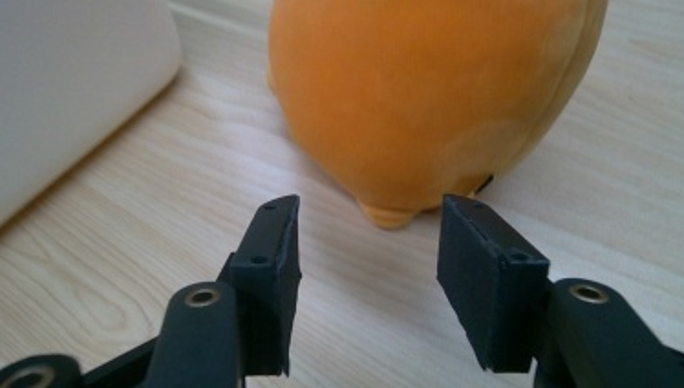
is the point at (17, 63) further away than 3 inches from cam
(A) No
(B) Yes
(B) Yes

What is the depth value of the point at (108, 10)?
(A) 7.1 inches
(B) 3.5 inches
(A) 7.1 inches

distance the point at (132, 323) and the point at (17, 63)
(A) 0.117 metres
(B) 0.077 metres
(A) 0.117 metres

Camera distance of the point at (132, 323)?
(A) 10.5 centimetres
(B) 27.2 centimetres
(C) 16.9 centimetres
(C) 16.9 centimetres

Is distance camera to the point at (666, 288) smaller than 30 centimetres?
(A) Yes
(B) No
(A) Yes

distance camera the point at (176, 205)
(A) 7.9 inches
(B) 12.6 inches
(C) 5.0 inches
(A) 7.9 inches

